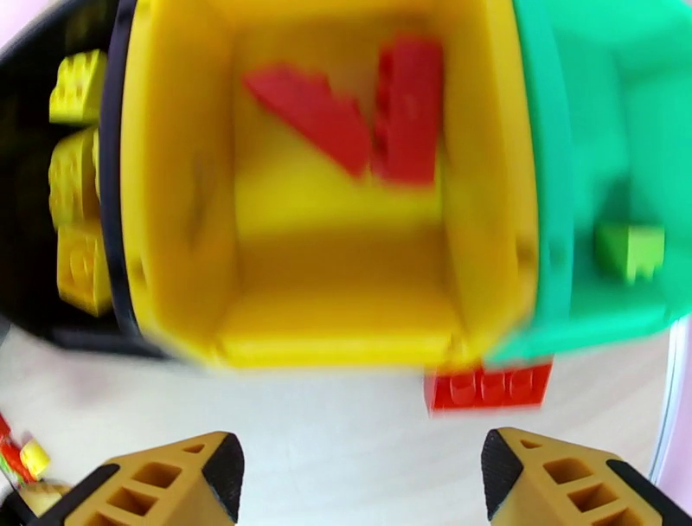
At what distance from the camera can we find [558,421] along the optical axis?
194 millimetres

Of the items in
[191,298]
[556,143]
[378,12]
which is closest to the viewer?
[556,143]

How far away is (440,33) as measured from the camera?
0.120 m

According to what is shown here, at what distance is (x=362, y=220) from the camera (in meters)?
0.168

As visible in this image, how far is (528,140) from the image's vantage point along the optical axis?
87mm

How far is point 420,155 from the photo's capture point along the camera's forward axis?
132mm

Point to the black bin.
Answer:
(35, 286)

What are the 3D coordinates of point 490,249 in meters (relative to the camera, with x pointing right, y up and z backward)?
(0.042, 0.007, -0.108)

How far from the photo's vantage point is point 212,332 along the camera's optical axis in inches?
5.24

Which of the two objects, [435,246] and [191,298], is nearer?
[191,298]

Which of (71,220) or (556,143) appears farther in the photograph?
(71,220)

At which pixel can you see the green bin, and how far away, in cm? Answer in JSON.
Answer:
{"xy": [606, 131], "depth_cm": 15.2}

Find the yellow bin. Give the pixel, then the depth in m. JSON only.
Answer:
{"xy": [337, 293], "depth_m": 0.160}

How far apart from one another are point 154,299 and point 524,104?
0.400 ft

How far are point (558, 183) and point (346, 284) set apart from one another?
0.106 m

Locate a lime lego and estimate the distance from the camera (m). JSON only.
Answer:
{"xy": [632, 251], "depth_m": 0.136}

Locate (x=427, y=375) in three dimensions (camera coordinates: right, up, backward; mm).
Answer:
(37, -52, -180)

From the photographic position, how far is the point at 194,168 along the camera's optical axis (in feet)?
0.399

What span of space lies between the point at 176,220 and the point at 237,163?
6.3 centimetres

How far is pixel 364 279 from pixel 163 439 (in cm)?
18.2

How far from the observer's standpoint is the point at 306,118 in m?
0.129
